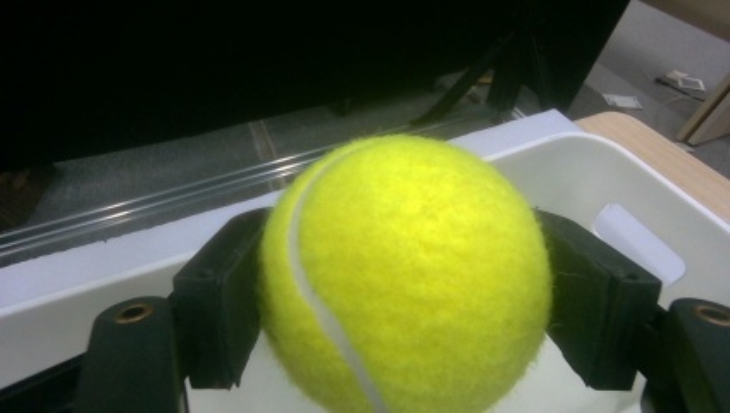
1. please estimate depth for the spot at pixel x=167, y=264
About 120 millimeters
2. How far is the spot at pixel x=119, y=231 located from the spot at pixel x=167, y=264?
About 1078 millimeters
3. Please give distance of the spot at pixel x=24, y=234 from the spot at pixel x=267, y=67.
About 784 millimeters
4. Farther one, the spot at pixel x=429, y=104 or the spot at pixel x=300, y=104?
The spot at pixel x=429, y=104
